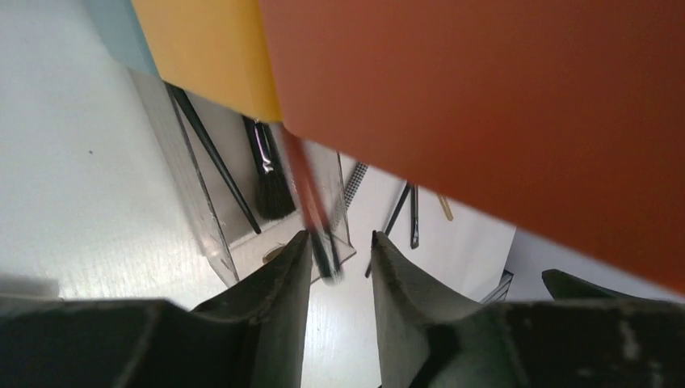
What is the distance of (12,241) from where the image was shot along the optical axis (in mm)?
164

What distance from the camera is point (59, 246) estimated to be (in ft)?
0.583

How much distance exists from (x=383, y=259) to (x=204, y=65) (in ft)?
0.237

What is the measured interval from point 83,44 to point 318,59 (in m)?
0.158

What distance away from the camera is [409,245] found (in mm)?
423

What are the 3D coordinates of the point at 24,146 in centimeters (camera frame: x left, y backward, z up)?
(14.4, -15.5, 2.2)

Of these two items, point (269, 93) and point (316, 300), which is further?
point (316, 300)

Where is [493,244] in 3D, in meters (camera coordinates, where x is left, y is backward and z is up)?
(-0.274, -0.632, -0.090)

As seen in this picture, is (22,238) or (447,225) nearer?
(22,238)

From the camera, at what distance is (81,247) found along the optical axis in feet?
0.606

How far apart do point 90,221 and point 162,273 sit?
0.184 feet

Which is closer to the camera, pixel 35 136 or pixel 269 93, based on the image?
pixel 269 93

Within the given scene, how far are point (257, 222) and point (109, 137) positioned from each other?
0.109 meters

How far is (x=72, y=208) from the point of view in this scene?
0.175 meters

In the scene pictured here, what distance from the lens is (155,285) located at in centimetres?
22.1

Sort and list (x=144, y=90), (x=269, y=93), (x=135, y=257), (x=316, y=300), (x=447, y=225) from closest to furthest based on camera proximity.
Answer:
(x=269, y=93) < (x=144, y=90) < (x=135, y=257) < (x=316, y=300) < (x=447, y=225)

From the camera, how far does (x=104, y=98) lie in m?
0.168

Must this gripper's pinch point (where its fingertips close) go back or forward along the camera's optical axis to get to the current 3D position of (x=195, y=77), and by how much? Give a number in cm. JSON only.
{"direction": "back", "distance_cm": 6.2}

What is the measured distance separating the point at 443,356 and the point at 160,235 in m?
0.205

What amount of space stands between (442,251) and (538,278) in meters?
0.397

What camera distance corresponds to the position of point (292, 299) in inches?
3.60

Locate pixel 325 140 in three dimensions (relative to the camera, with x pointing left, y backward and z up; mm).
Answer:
(3, -65, 10)

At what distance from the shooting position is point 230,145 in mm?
220

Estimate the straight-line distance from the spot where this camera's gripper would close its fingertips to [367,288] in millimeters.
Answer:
260

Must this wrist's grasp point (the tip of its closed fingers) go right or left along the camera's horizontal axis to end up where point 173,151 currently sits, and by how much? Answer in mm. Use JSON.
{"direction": "left", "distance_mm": 97}

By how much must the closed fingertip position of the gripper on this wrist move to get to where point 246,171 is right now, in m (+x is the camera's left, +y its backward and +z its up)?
(0.064, -0.084, 0.034)

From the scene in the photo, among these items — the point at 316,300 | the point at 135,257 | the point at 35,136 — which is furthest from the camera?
the point at 316,300
